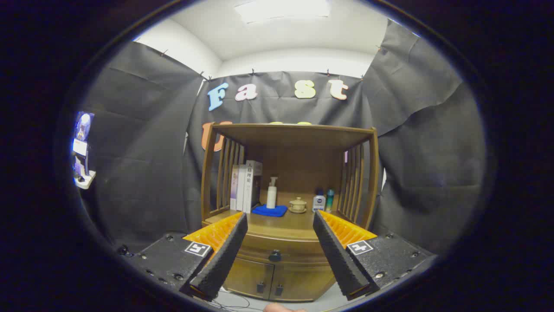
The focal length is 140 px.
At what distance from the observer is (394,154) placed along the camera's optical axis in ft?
2.303

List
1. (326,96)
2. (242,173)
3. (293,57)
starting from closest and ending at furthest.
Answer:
(242,173) < (326,96) < (293,57)

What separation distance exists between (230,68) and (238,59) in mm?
306

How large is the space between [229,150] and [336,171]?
0.541 metres

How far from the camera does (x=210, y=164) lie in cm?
44.8

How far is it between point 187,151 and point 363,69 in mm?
2352

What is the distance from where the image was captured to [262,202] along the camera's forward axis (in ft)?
2.345

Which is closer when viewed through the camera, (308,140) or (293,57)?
(308,140)

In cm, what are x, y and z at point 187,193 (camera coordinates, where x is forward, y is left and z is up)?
(104.4, 86.8, -37.5)

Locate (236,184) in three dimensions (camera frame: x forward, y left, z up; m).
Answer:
(0.590, 0.195, -0.135)

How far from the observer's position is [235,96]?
1203 mm

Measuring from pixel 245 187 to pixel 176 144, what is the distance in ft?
3.068

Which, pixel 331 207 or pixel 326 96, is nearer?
pixel 331 207

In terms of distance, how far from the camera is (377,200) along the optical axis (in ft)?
2.629

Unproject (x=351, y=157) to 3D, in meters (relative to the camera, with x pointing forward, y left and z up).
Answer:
(0.551, -0.307, 0.002)

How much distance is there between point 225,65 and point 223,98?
1.431 m

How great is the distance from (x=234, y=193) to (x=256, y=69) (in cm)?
153.6

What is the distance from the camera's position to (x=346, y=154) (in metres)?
0.654

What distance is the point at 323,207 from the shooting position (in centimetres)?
62.8

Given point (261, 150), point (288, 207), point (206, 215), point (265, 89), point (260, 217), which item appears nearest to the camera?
point (206, 215)

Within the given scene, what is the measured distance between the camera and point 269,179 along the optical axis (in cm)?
73.0

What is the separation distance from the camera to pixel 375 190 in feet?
1.067

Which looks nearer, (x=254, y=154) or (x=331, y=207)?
(x=331, y=207)
